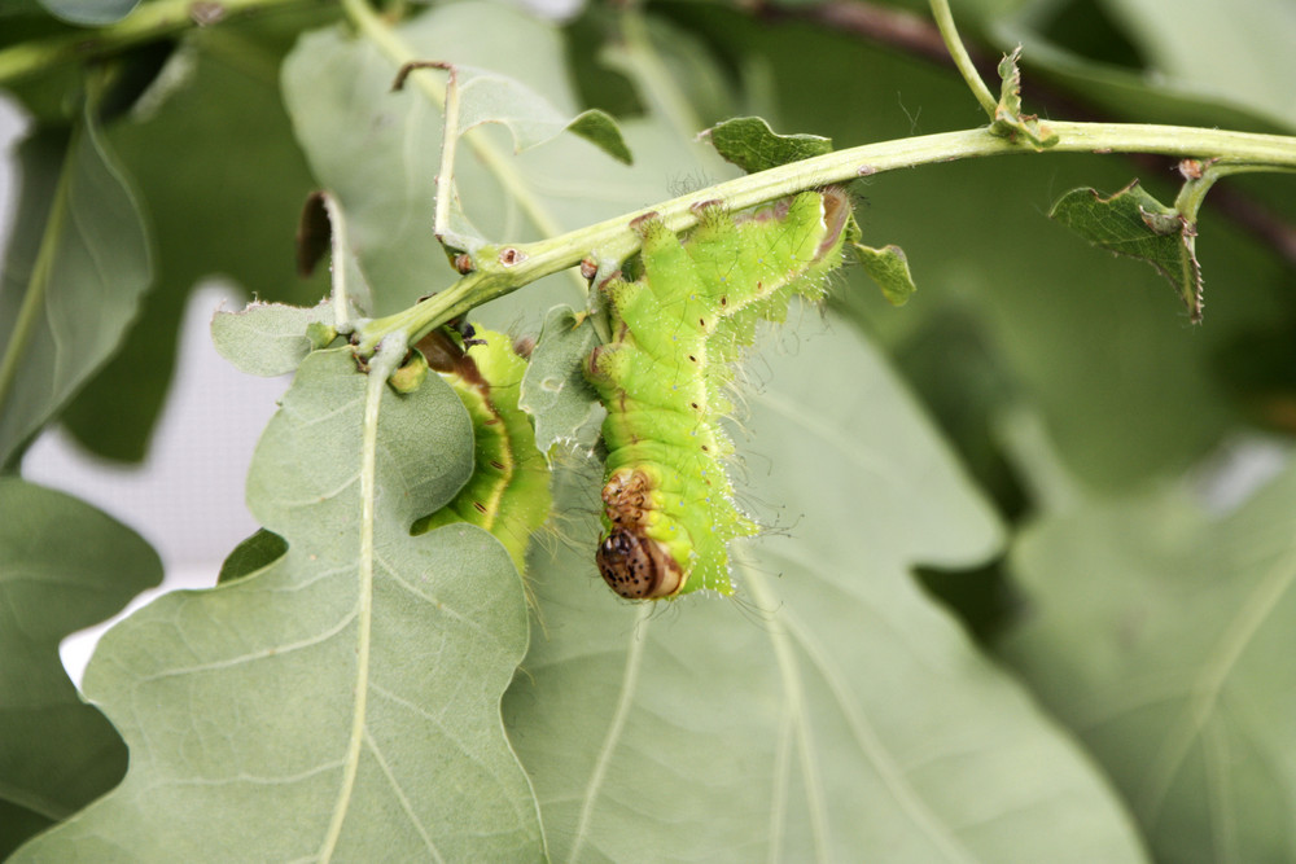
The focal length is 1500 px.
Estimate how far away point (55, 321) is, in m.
0.266
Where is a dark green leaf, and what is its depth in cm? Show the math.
Pixel: (1138, 235)
Edges: (1068, 192), (1200, 275)
Size in pixels = √((1200 − 1068)² + (275 − 192)²) = 156 px
Actual size ≈ 2.0 cm
Depth = focal length × actual size / size in pixels = 1500 × 2.0 / 156 = 19.2 cm
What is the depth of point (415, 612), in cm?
19.1
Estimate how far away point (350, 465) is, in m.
0.189
